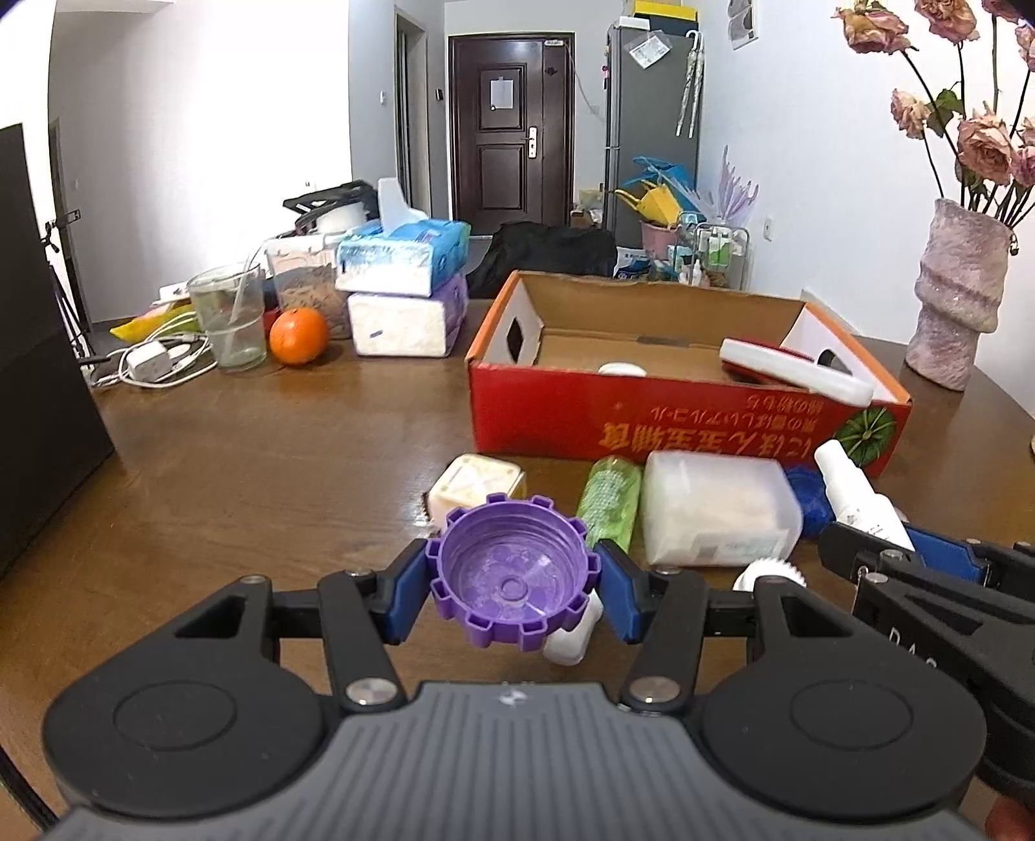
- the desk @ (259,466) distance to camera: 32.5 centimetres
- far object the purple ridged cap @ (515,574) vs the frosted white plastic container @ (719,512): The frosted white plastic container
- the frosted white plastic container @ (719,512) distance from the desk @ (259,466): 31.1 centimetres
